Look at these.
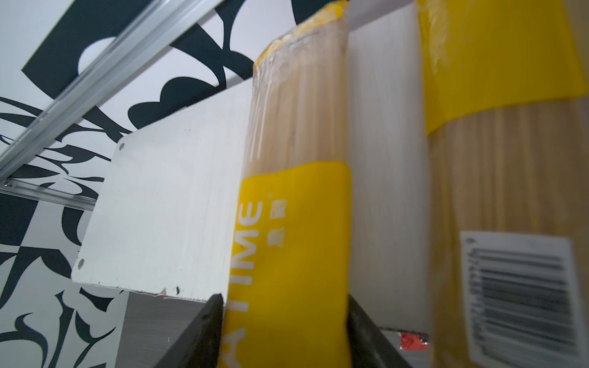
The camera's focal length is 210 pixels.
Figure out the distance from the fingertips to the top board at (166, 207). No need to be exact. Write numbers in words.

One hundred seventy-one millimetres.

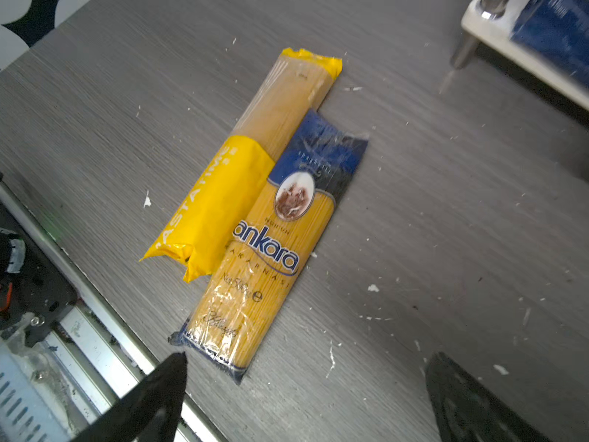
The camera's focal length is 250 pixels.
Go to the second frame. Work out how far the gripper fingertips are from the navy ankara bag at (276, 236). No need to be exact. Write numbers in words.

One hundred sixty-seven millimetres.

